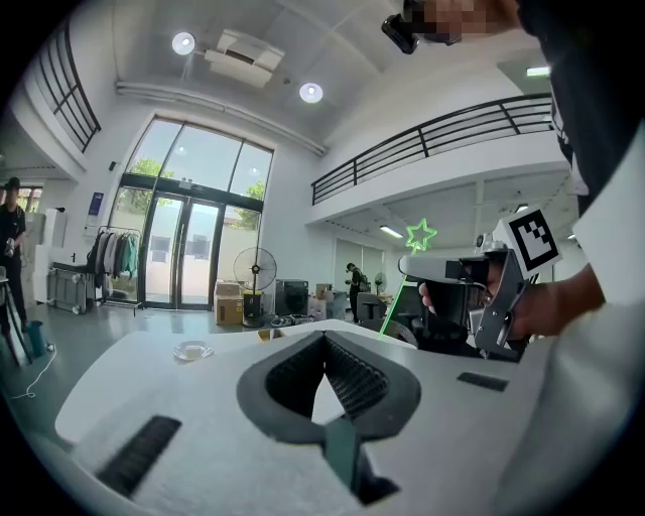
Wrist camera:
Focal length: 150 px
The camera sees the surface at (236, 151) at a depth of 11.4 ft.
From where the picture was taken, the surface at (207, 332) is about 6.6 ft away.
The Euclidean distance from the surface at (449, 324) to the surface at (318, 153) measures 18.3 ft.
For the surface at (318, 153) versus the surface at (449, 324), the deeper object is the surface at (318, 153).
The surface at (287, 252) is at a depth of 13.7 ft.
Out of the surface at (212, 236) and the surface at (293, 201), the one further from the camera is the surface at (293, 201).
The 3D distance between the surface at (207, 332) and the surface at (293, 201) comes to 12.7 ft.
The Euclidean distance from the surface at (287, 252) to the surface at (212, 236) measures 6.5 ft.
